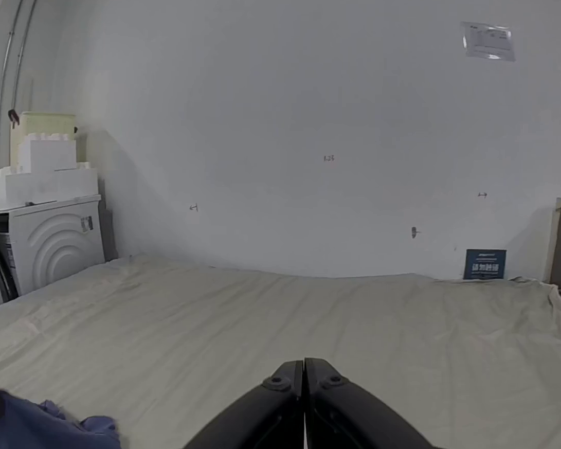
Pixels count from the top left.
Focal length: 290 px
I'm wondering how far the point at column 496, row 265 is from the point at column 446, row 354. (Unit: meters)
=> 0.665 m
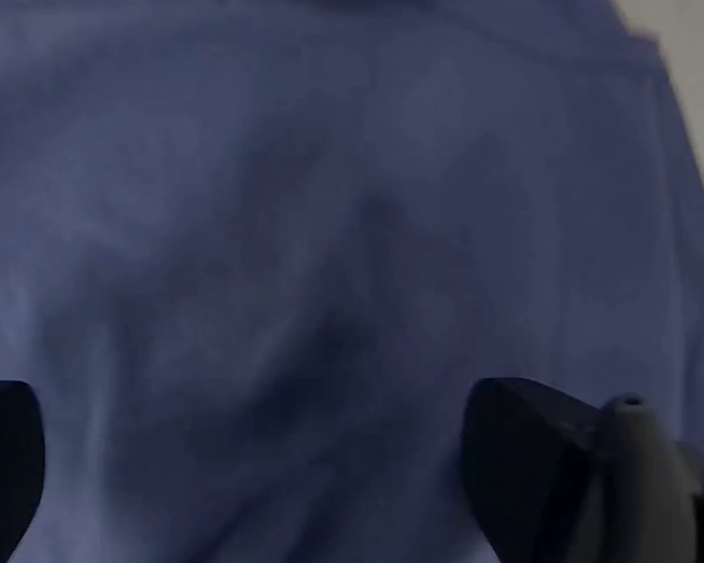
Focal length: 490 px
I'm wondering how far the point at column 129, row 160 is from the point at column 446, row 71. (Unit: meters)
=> 0.128 m
